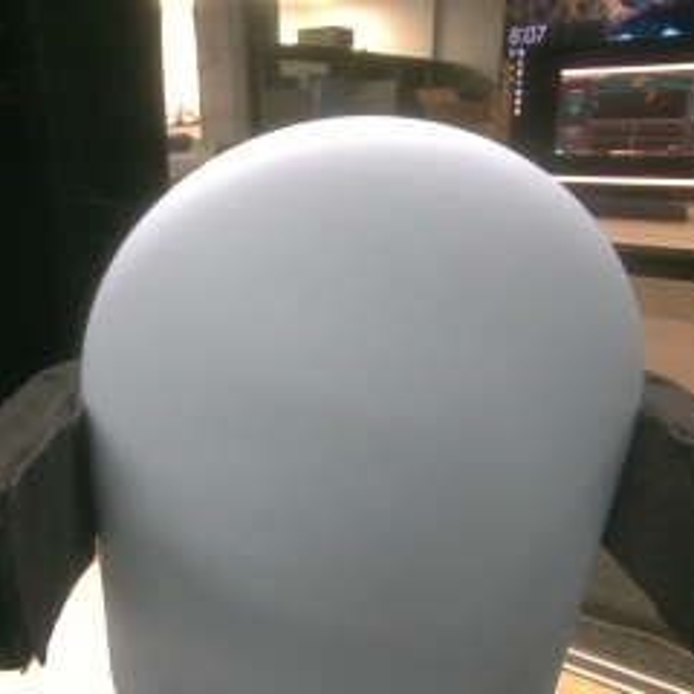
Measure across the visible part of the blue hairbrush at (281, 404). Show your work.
Real size: about 7.3 cm
Edges: (85, 404), (637, 404)
Apparent size = 637 - 85 = 552 px
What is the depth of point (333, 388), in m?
0.075
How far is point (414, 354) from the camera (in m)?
0.074
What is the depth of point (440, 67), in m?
1.859
